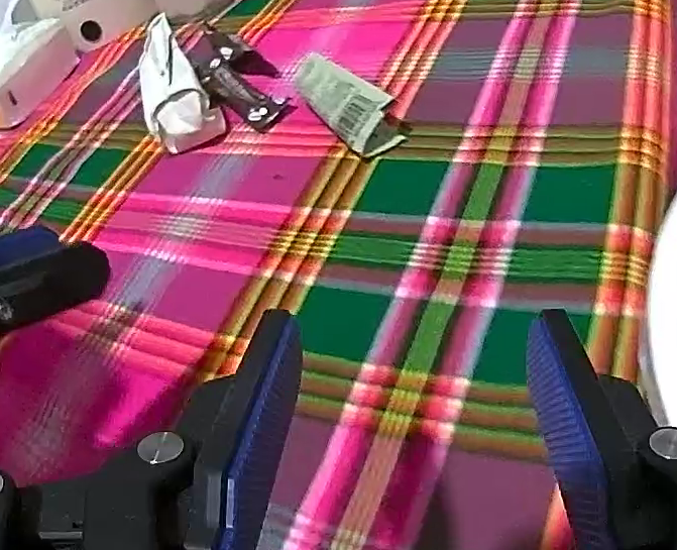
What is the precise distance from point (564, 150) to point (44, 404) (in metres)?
0.258

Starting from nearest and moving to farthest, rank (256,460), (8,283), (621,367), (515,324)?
(256,460) → (8,283) → (621,367) → (515,324)

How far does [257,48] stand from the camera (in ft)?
1.344

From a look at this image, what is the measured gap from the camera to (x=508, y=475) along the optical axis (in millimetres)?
180

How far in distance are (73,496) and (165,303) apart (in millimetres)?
198

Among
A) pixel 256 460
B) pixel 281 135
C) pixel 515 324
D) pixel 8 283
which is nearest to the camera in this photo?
pixel 256 460

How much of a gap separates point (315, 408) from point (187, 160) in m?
0.187

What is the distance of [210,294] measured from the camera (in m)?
0.270

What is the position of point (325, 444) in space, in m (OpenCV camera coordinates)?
(-0.005, 0.058, 0.207)

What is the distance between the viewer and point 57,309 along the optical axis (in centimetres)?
17.3

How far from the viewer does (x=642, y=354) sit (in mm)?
188

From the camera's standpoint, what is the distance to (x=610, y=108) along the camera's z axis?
0.873ft

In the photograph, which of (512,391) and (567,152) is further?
(567,152)

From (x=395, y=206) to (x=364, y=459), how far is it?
0.117 meters

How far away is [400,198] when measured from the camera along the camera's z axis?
273 millimetres

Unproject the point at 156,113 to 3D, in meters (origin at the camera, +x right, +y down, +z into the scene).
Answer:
(-0.105, -0.088, 0.336)

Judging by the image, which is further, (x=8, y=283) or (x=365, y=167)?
(x=365, y=167)

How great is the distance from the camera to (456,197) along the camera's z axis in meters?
0.263

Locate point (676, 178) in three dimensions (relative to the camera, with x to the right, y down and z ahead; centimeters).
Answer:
(15.7, -4.1, 25.7)

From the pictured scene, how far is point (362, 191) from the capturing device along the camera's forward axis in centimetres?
28.4

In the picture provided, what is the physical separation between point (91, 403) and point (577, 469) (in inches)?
8.53

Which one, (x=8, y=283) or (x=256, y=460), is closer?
(x=256, y=460)

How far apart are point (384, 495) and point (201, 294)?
0.127 m
